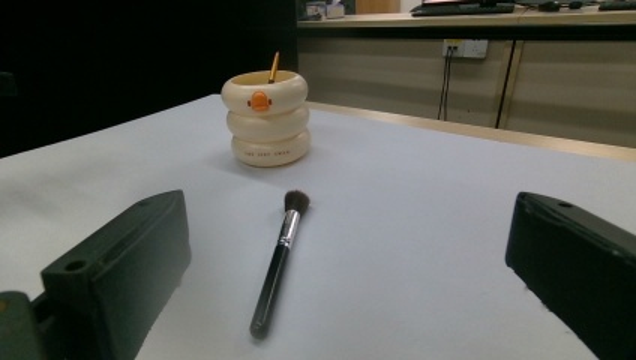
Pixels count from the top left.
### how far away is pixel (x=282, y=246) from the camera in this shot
0.254 metres

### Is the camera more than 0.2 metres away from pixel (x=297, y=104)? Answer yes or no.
Yes

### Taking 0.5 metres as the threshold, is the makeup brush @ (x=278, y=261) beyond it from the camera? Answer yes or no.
No

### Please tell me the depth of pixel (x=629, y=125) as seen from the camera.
1.194 metres

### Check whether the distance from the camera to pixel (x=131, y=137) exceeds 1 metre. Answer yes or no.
No

